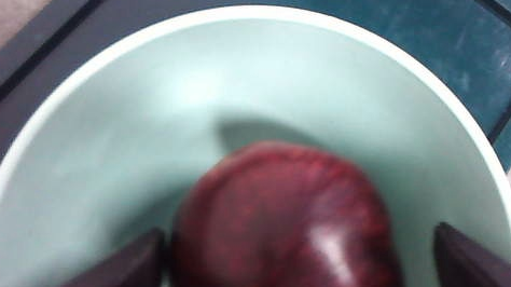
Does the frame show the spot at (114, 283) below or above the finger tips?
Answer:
below
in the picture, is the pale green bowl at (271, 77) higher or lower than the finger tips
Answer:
higher
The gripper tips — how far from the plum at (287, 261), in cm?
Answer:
2.1 centimetres
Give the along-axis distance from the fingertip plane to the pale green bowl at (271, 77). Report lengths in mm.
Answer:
35 millimetres
